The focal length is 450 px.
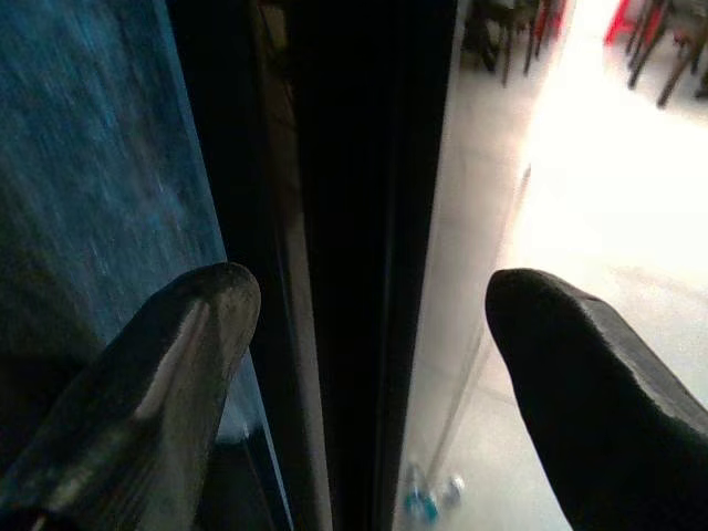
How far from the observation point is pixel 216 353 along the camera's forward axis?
76 mm

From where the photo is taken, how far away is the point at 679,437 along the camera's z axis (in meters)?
0.055

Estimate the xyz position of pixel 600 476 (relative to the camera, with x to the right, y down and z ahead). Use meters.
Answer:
(0.036, 0.032, 0.066)

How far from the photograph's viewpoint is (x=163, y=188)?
0.107 metres

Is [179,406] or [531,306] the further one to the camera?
[531,306]

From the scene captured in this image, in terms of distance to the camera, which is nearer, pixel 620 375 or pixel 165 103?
pixel 620 375

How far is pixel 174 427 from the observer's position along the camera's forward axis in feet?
0.203

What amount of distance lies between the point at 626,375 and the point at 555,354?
0.053 ft

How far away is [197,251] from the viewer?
0.388 feet

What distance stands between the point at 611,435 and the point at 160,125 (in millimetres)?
100

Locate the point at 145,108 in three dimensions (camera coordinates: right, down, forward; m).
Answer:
(-0.044, -0.032, 0.094)

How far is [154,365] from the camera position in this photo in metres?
0.061

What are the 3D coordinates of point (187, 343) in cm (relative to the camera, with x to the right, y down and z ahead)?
(-2.5, 1.2, 6.7)

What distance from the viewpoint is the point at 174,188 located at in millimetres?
106

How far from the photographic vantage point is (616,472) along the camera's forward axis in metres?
0.063

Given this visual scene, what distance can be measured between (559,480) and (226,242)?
0.290 ft

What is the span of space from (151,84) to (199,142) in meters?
0.014

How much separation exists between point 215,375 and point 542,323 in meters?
0.060

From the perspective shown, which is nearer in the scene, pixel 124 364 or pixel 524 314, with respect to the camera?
pixel 124 364

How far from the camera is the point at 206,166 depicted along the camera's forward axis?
0.332ft
